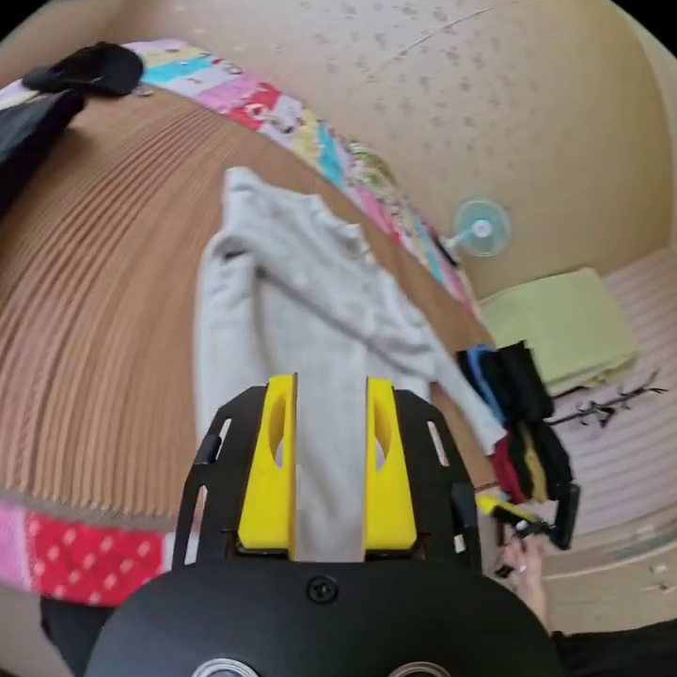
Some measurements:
1. If I'm looking through this camera, how far away is pixel <233, 278>, in inches?
10.9
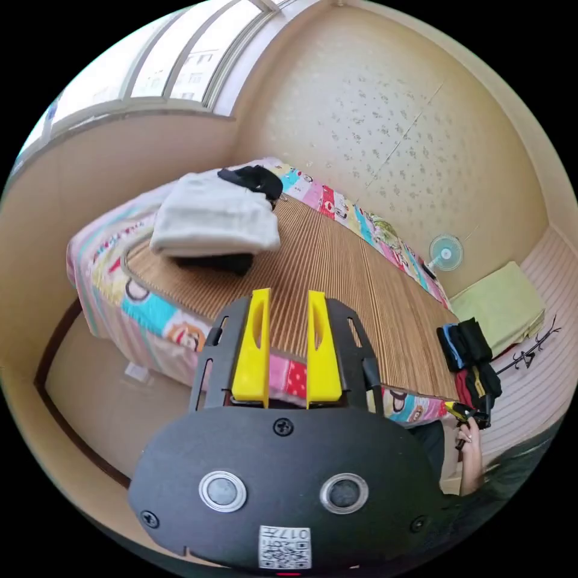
2. If I'm looking through this camera, how far away is pixel <163, 274>, in inches?
11.6
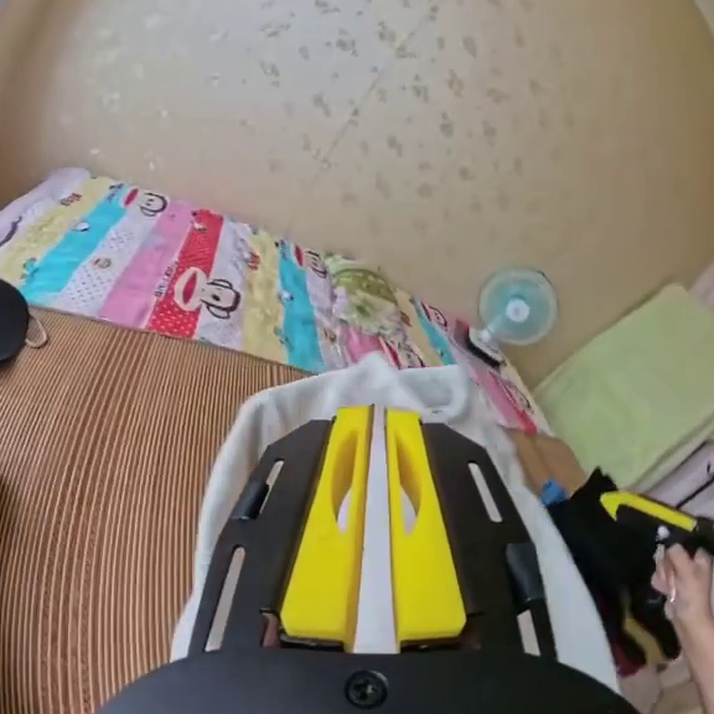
3. If I'm looking through this camera, how far away is pixel <441, 289>, in inches?
60.6
